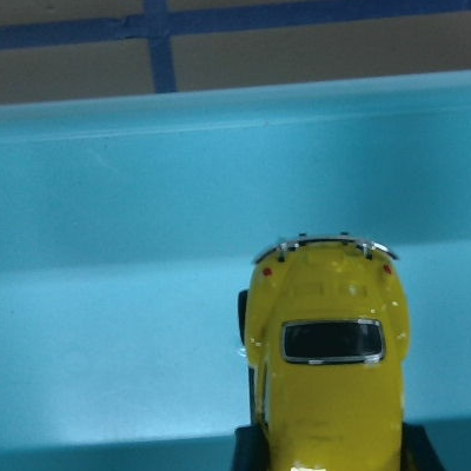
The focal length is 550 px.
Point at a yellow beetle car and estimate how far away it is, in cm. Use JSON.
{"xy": [325, 323], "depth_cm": 14.2}
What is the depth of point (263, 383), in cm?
14.7
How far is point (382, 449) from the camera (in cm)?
13.8
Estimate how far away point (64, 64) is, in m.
0.247
